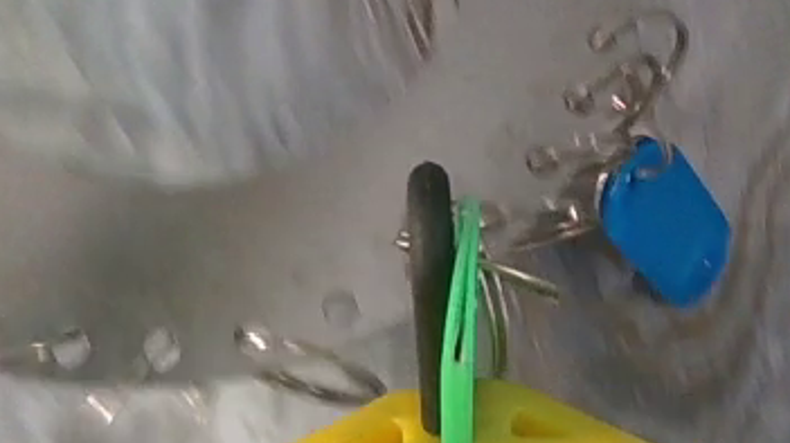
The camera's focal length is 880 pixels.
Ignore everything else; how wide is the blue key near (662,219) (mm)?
Approximately 23 millimetres.
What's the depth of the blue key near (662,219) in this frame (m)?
Approximately 0.180 metres.
